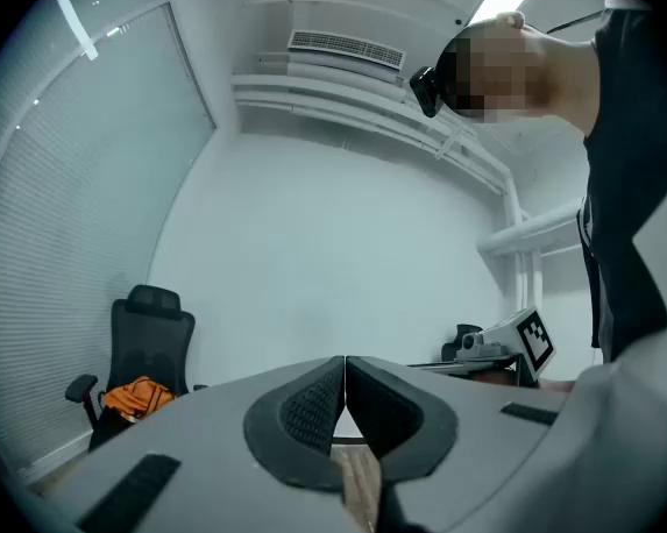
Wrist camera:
Tell me the distance from the camera to the spot at (485, 307). -> I'd say 1.41 metres.
I want to know how far the spot at (484, 144) is from the camera. -> Roughly 1.16 metres.
please estimate depth for the spot at (200, 242) -> The spot at (200, 242) sits about 1.28 metres away.
State how much farther from the camera the spot at (401, 170) is than the spot at (339, 301). -> 0.29 metres more distance.
